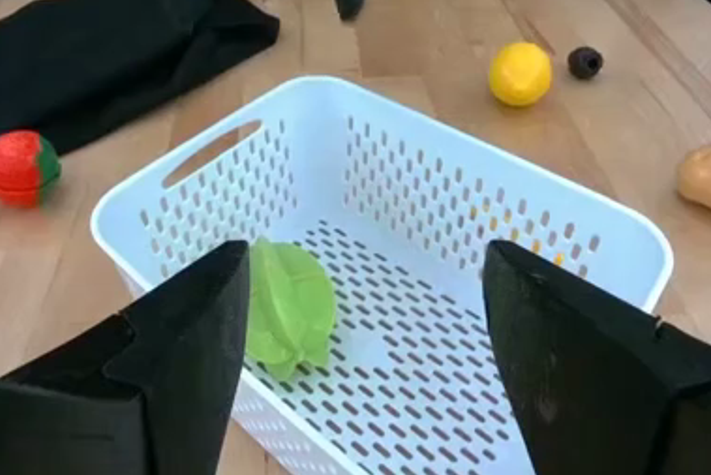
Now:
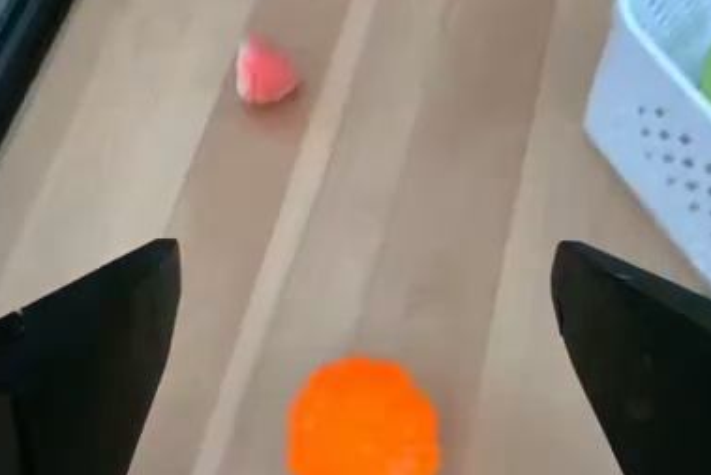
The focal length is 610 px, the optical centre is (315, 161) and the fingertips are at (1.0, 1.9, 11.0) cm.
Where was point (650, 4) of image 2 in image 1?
[159, 231]
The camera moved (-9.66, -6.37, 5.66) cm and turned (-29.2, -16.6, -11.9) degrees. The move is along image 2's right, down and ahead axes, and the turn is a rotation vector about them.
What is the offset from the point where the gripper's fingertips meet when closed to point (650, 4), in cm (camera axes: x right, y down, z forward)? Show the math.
In image 1: (159, 231)
Lens distortion: small
Without the rotation = (159, 231) rotated by (29.2, 16.6, 11.9) degrees = (359, -108)
Disparity in x = 359 - 650 = -291 px
Pixels from centre = 359 - 315 = 44 px
Depth = (focal length × move right - pixels from centre × move ahead) / disparity = (610 × (-9.66) - 44 × 5.66) / (-291) = (-5892.6 - 249.04) / (-291) = -6141.64 / (-291) = 21.1 cm
Right of the camera = (x - centre x) × depth / focal length = (650 - 315) × 21.1 / 610 = 11.6 cm
Down from the camera = (y - centre y) × depth / focal length = (4 - 161) × 21.1 / 610 = -5.4 cm
Offset = (right, down, depth) - fingertips = (11.6, -5.4, 21.1) - (1.0, 1.9, 11.0) = (10.6, -7.3, 10.1) cm
Between the fingers? no
